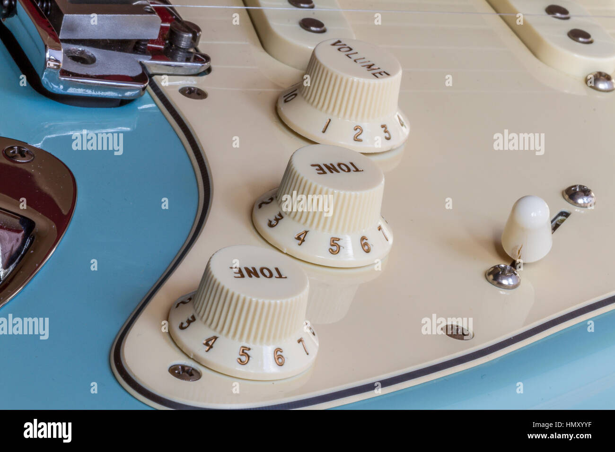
Relative to the camera, pixel <188, 123> sits at a depth of 298 millimeters.
Relative to the camera, pixel <491, 189> sits at a depth of 299 millimeters.
Relative to the camera, the knob numbered dial located at <247, 316> sits at a depth of 230 millimeters.
Relative to the camera, pixel <366, 55> sits at a depth of 303 millimeters.
